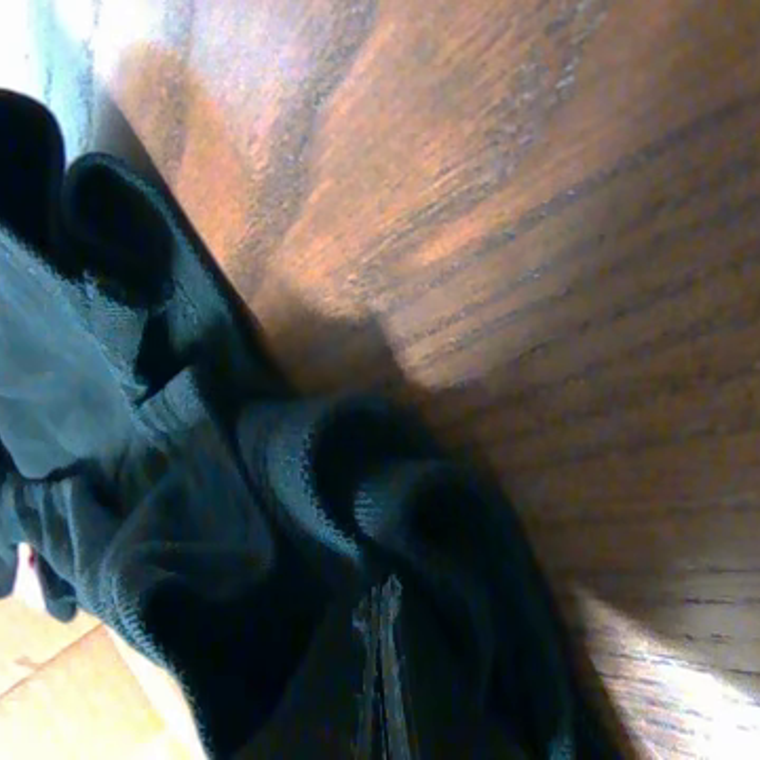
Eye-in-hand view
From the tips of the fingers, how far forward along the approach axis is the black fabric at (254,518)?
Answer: That'd be 20 millimeters.
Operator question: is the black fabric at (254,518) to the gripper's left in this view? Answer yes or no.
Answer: yes
